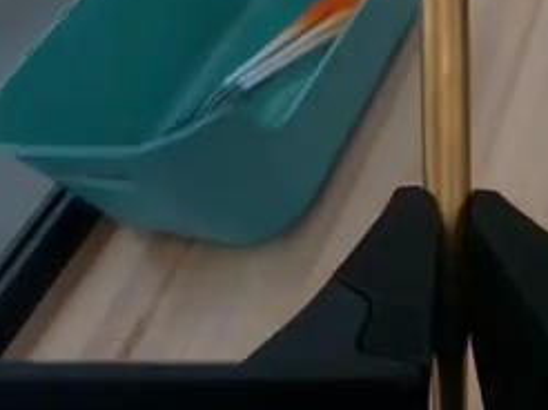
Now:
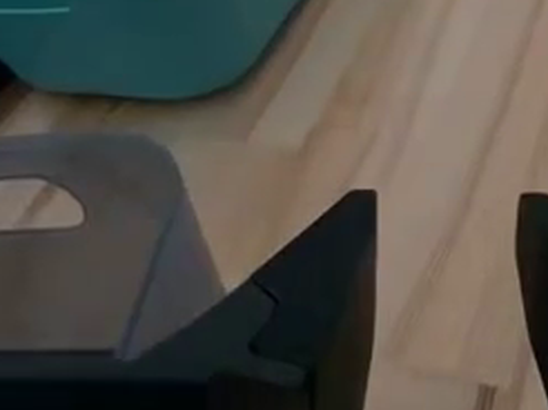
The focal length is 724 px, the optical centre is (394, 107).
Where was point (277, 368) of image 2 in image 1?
on the gripper
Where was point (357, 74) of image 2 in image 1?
hidden
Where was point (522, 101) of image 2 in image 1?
out of view
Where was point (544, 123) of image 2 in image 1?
out of view
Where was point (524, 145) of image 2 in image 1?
out of view
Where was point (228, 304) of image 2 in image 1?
on the gripper
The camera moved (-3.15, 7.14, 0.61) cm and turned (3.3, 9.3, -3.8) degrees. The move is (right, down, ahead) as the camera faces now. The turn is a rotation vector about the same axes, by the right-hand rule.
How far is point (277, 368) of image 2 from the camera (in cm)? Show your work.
Same point in image 1: it moves with the camera, so can't triangulate
Depth ≈ 5.7 cm
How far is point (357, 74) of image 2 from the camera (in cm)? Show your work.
Same point in image 1: hidden, so can't triangulate
Depth ≈ 28.4 cm
